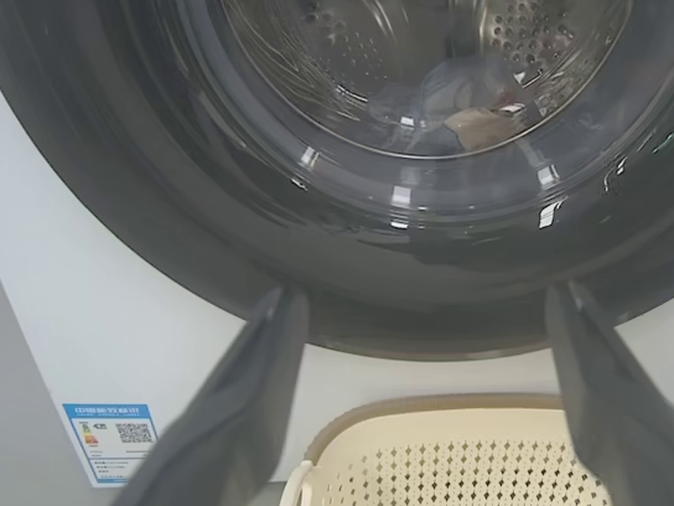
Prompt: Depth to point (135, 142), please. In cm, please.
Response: Around 36.9 centimetres.

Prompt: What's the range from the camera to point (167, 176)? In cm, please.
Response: Estimated at 38.1 centimetres.

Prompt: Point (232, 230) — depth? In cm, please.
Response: Close to 39.9 centimetres.

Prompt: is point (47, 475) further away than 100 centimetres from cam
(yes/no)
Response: No.

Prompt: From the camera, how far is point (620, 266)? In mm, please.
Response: The depth is 377 millimetres.

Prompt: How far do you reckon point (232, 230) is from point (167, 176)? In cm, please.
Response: I'd say 5.0 centimetres.

